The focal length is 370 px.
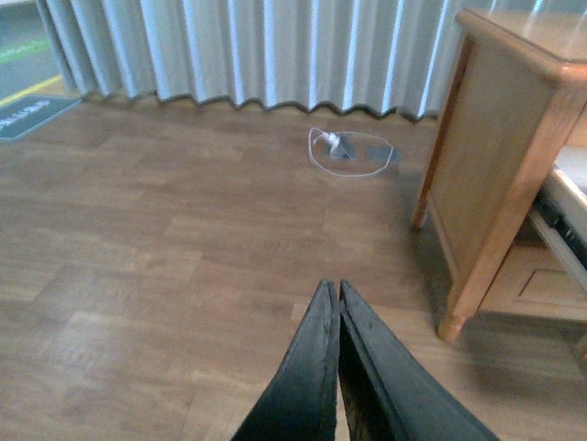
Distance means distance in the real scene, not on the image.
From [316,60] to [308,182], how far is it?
2.207 ft

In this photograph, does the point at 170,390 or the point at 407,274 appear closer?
the point at 170,390

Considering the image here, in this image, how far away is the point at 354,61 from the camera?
60.69 inches

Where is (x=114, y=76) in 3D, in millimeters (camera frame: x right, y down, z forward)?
(-847, -703, 1716)

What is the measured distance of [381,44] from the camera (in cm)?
149.6

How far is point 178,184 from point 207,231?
0.274m

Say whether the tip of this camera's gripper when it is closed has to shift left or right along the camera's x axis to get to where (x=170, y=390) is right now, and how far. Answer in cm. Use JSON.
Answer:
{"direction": "left", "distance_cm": 22.3}

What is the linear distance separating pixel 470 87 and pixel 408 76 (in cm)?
99.9

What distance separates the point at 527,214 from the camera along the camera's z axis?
514 mm

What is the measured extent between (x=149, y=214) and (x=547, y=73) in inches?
37.46

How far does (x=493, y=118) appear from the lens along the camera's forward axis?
0.559 m

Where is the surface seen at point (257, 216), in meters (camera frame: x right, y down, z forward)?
(-0.103, -0.027, 1.045)

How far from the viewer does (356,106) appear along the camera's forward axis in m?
1.685

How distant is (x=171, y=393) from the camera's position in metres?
0.623

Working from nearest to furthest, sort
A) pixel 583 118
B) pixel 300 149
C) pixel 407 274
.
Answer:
pixel 583 118, pixel 407 274, pixel 300 149

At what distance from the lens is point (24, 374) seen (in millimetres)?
646

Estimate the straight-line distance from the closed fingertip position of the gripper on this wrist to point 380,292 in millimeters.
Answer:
759

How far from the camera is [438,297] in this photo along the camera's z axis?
2.679 feet

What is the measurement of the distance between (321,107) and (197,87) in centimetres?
57.5

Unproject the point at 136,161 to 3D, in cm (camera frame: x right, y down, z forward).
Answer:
(-55.5, -22.7, 128.7)

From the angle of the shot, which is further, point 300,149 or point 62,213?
point 300,149

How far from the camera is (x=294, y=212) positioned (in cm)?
106.5

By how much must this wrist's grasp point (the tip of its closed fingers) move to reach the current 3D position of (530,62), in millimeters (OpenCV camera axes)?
(268, -209, 323)

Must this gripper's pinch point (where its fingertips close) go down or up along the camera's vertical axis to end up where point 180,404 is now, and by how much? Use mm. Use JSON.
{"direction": "down", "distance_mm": 280}

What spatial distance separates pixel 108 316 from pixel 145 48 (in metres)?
1.323

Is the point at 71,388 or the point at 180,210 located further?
the point at 180,210

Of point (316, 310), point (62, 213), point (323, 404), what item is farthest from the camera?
point (62, 213)
